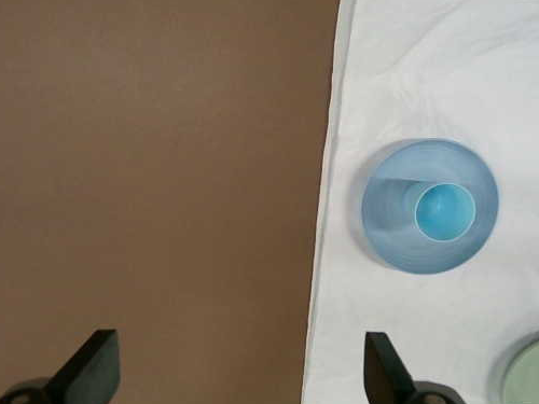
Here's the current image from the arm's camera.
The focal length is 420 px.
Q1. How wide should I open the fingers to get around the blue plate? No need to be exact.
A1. 8 inches

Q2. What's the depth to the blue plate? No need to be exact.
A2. 24 inches

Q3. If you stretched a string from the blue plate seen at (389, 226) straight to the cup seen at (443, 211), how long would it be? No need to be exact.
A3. 3 inches

